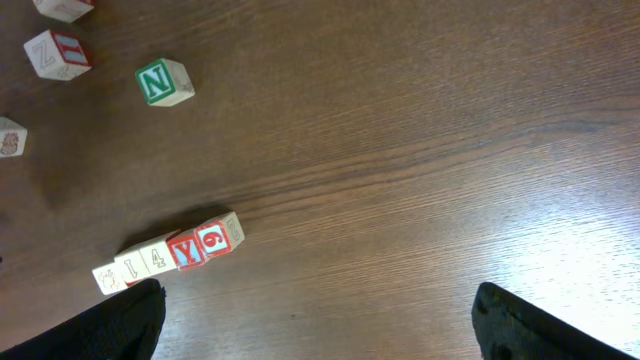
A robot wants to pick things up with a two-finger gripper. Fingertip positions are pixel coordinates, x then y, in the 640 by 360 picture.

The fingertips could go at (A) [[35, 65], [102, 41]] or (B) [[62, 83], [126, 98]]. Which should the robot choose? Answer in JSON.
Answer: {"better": "A", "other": "finger_hits_object"}

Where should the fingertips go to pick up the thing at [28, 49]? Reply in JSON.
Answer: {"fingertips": [[41, 26], [97, 91]]}

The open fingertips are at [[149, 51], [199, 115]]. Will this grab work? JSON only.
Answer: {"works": true}

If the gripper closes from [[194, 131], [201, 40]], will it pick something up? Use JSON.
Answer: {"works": false, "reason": "slips"}

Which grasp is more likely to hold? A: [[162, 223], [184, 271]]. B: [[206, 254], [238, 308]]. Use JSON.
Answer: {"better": "A", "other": "finger_hits_object"}

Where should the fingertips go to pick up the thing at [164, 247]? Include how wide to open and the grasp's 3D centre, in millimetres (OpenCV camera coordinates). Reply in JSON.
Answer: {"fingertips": [[163, 215], [180, 279]], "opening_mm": 68, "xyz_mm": [-144, 68, 322]}

